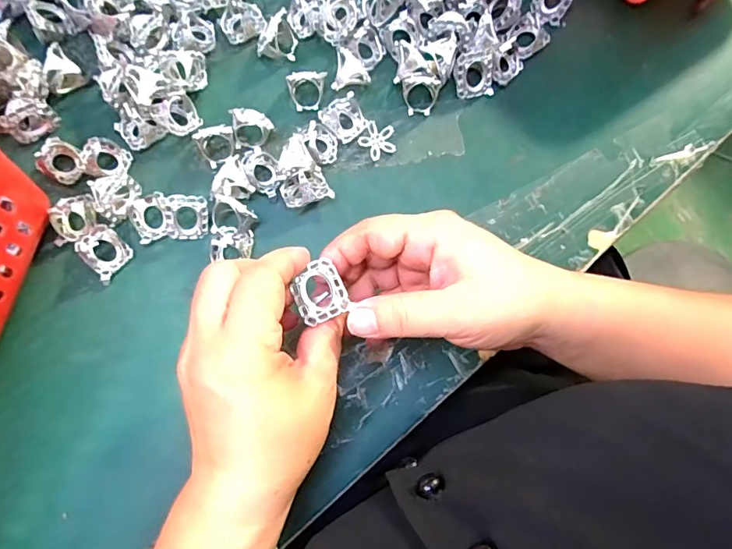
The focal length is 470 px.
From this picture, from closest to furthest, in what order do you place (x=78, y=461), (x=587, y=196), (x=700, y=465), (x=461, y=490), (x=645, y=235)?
(x=700, y=465) → (x=461, y=490) → (x=78, y=461) → (x=587, y=196) → (x=645, y=235)

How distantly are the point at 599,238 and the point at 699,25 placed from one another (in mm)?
191

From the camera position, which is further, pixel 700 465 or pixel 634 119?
pixel 634 119

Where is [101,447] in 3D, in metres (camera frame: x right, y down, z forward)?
(-0.161, 0.105, 0.284)

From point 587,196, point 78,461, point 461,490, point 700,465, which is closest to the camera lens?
point 700,465

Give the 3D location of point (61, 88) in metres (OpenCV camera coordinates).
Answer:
(-0.215, -0.131, 0.330)

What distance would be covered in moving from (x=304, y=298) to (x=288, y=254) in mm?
24

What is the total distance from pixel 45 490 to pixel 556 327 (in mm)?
304

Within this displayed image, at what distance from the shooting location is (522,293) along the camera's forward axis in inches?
8.78

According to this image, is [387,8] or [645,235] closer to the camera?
[387,8]

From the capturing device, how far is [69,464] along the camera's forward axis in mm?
280

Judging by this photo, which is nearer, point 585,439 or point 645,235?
point 585,439

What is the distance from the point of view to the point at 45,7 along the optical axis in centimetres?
33.0

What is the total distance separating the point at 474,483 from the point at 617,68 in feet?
1.052

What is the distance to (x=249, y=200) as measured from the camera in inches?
12.45

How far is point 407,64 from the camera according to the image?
0.317 metres

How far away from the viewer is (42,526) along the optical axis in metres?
0.270

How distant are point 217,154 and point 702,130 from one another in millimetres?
346

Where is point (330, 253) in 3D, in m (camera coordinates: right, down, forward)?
(-0.019, -0.011, 0.244)

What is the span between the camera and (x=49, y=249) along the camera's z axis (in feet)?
1.012

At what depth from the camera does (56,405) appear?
0.287 metres

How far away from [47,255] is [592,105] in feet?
1.287

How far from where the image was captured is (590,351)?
0.795 feet
